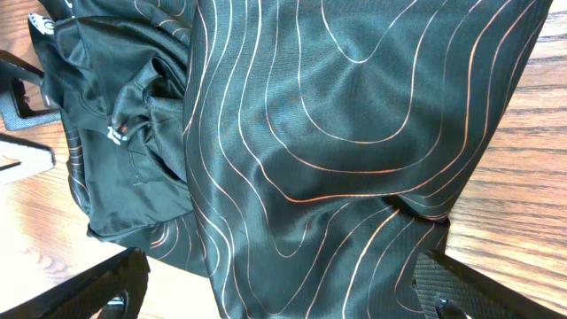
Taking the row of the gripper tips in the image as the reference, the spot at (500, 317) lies below it.
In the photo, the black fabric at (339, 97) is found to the right of the gripper.
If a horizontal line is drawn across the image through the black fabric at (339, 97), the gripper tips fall below it.
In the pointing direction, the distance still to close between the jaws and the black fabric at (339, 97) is 6.0 cm.
